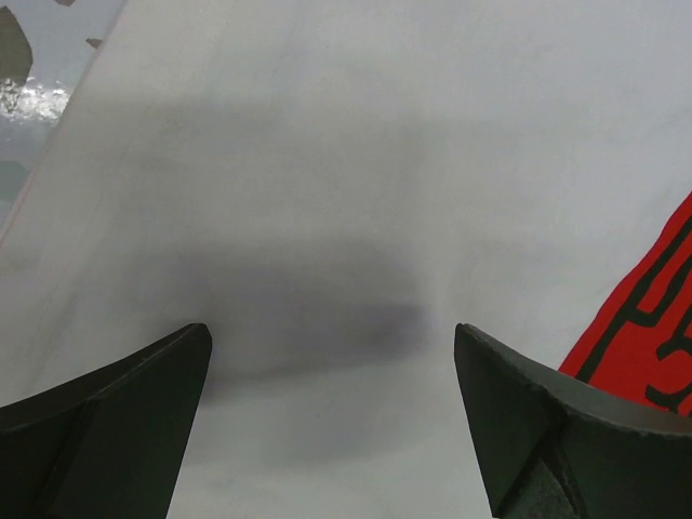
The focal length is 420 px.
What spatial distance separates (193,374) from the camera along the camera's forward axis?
0.431 ft

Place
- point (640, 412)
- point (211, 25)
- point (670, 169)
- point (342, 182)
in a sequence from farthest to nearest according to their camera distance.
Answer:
1. point (670, 169)
2. point (342, 182)
3. point (211, 25)
4. point (640, 412)

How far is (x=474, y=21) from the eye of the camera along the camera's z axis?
14.7 centimetres

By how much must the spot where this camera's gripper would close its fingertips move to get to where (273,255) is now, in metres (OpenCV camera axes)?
(-0.020, -0.027, 0.002)

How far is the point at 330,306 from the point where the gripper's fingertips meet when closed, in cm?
1.5

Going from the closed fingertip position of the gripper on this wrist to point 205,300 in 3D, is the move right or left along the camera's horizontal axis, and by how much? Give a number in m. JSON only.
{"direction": "left", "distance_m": 0.044}

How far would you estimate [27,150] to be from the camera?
0.403 feet

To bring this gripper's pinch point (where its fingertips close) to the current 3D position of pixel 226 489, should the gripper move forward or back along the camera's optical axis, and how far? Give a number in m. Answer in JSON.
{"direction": "forward", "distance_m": 0.022}

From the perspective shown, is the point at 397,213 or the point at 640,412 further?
the point at 397,213

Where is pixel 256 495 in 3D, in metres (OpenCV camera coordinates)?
(-0.040, 0.097, 0.174)

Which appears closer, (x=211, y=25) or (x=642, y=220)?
(x=211, y=25)

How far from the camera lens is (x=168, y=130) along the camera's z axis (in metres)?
0.131

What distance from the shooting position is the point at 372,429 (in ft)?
0.592

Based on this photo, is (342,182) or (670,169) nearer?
(342,182)

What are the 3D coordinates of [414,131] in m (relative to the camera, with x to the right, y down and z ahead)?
(0.022, -0.047, 0.151)

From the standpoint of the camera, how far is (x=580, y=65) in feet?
0.530

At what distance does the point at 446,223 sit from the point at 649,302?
0.120 metres

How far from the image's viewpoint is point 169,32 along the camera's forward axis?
125mm

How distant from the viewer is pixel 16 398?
0.460ft

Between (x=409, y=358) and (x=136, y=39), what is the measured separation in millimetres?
147

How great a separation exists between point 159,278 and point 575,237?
168 mm

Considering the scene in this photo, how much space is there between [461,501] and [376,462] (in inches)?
2.16

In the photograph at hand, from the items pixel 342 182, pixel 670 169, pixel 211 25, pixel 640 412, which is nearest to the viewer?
pixel 640 412

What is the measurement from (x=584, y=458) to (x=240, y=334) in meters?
0.118

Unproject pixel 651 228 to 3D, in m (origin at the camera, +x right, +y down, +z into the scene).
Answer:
(0.137, -0.016, 0.191)

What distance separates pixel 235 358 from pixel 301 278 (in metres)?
0.039

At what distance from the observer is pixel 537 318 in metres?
0.188
